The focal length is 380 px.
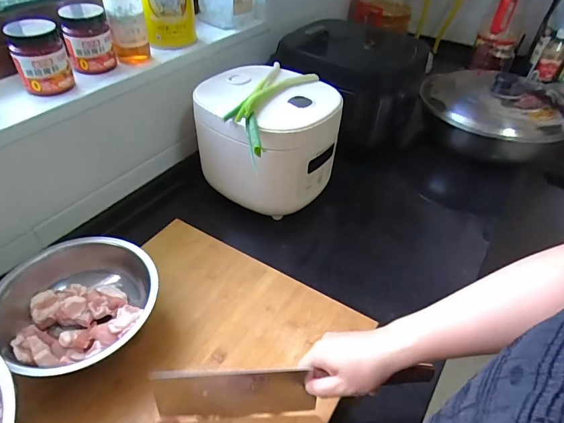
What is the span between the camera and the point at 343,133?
76.2cm

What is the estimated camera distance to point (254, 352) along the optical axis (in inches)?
19.25

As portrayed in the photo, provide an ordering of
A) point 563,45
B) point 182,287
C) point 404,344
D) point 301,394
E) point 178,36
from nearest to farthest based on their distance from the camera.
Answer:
1. point 404,344
2. point 301,394
3. point 182,287
4. point 178,36
5. point 563,45

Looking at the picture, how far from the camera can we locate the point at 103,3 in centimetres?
60.1

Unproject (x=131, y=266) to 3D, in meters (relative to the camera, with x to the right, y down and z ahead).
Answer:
(-0.220, 0.081, 0.544)

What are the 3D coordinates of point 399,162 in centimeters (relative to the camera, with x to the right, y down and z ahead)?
(25.3, -10.6, 84.3)

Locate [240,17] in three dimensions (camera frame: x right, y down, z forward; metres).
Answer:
(-0.085, -0.392, 0.789)

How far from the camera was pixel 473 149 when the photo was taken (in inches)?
33.49

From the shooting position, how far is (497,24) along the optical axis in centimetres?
113.8

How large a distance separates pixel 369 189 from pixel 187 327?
0.520m

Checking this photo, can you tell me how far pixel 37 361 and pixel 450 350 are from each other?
17.82 inches

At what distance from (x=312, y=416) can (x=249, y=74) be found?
55.0cm

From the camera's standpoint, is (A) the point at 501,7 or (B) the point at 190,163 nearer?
(B) the point at 190,163

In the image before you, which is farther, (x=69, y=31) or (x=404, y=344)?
(x=69, y=31)

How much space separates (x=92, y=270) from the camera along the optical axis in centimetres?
53.7

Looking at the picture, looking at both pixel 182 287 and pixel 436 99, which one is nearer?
pixel 182 287

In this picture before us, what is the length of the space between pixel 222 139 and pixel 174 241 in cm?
18.7

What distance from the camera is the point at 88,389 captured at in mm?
446

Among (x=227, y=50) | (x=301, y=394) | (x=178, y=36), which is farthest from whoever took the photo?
(x=227, y=50)

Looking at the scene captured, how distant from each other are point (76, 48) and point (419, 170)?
0.698m

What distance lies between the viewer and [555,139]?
2.477 ft

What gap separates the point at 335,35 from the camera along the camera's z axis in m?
0.874

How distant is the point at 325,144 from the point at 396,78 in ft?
0.797
